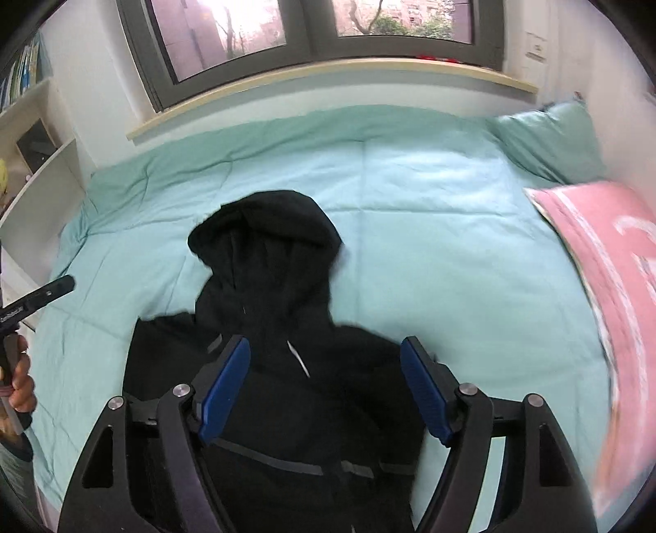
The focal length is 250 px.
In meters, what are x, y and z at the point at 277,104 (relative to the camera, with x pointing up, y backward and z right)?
(0.463, -0.563, -0.140)

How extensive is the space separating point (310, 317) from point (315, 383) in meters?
0.081

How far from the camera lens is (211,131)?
0.585 m

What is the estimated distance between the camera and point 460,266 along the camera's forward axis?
12.91 inches

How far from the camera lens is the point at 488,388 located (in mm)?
231

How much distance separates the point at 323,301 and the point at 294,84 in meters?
0.574

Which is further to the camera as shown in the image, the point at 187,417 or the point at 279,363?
the point at 279,363

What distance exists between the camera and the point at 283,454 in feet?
0.731

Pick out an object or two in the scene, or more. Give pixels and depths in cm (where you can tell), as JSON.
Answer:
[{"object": "window", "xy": [311, 37]}, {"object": "teal bed", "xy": [451, 245], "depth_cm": 35.0}, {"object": "black jacket", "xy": [286, 389], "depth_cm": 26.9}]

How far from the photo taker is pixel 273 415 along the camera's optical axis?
9.91 inches

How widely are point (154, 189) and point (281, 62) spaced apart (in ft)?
1.749

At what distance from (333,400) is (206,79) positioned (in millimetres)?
918

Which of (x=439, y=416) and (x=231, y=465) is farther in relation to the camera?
(x=231, y=465)

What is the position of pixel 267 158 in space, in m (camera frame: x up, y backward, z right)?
(0.278, -0.547, -0.147)

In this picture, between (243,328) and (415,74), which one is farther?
(415,74)

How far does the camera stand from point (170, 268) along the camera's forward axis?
0.413 meters

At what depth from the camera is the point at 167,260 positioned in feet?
1.398

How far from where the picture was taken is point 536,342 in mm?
242
